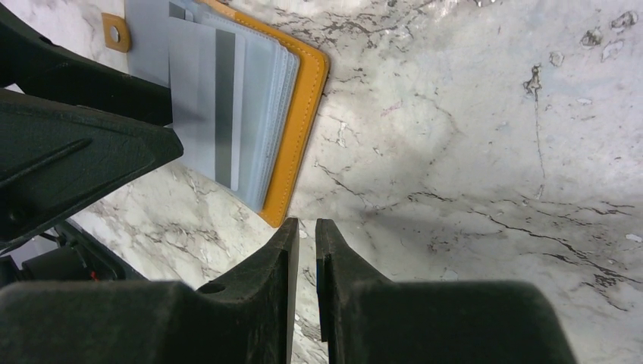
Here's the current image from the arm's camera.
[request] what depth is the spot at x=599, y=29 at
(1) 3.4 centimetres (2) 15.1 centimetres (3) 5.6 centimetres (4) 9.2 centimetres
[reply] (4)
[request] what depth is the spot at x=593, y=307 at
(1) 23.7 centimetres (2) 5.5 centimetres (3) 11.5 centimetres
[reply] (3)
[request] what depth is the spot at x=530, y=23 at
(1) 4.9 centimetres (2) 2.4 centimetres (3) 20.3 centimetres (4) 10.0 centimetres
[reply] (4)
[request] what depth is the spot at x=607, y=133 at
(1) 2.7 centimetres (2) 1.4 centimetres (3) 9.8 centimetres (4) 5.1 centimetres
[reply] (3)
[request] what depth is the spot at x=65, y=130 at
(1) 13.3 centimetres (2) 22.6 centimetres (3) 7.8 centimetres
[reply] (1)
